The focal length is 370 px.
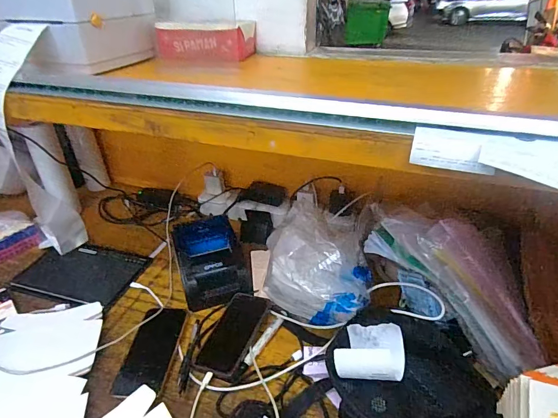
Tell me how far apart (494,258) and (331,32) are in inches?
90.03

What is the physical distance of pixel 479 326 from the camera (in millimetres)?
546

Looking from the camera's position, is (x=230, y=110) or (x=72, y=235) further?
(x=72, y=235)

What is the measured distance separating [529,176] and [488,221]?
1.193 ft

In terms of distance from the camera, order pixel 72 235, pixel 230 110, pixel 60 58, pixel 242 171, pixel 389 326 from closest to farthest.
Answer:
1. pixel 230 110
2. pixel 389 326
3. pixel 60 58
4. pixel 72 235
5. pixel 242 171

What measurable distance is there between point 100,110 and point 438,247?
53.8 centimetres

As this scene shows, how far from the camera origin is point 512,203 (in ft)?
2.086

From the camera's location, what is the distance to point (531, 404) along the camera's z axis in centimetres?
37.3

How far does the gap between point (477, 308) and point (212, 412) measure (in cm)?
42.3

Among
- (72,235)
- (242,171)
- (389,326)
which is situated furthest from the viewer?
(242,171)

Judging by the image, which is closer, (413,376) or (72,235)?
(413,376)

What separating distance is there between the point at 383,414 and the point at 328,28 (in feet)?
8.137

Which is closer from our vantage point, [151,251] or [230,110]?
[230,110]

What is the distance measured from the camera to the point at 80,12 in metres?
0.589

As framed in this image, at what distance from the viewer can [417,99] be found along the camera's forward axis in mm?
622

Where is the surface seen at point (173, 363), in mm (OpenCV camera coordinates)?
(-173, 254, 614)

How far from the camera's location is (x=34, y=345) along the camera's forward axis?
24.33 inches

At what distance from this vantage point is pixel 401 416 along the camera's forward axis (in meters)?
0.494

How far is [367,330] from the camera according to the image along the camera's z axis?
551 millimetres

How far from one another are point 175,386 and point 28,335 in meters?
0.282

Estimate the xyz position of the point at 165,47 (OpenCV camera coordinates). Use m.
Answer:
(-0.219, -0.311, 0.719)

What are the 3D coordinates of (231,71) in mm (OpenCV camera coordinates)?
(-92, -266, 721)

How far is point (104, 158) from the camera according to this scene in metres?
1.093
